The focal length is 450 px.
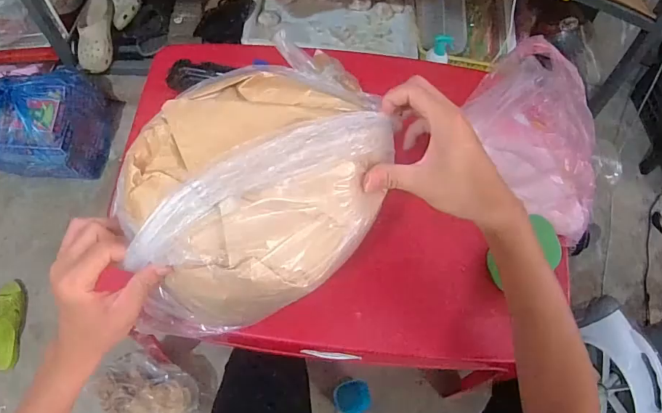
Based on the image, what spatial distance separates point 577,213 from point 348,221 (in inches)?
15.07

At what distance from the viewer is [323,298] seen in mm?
506

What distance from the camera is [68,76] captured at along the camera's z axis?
0.910m

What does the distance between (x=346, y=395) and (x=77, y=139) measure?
2.839 ft

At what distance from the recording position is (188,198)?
329 millimetres

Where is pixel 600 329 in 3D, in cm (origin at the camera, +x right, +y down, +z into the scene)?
(54.9, 21.9, 74.0)

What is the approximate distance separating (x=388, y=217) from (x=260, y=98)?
21.5 cm

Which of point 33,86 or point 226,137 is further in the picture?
point 33,86

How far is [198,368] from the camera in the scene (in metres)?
0.902

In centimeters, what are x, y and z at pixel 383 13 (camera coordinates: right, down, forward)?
(16.3, -50.4, 110.8)

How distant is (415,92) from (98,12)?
1042 mm

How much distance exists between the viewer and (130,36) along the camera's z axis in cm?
105.4

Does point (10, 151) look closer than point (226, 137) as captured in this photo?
No

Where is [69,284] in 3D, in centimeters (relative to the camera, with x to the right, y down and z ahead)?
(-20.7, 6.2, 31.0)

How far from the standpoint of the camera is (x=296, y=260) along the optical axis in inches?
13.35

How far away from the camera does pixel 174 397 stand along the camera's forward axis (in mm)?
777

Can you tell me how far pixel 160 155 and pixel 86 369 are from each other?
7.92 inches

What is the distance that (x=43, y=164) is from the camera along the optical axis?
0.895m

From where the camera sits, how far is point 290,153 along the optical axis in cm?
34.4

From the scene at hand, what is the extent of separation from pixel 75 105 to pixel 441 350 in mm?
955

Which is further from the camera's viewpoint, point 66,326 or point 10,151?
point 10,151
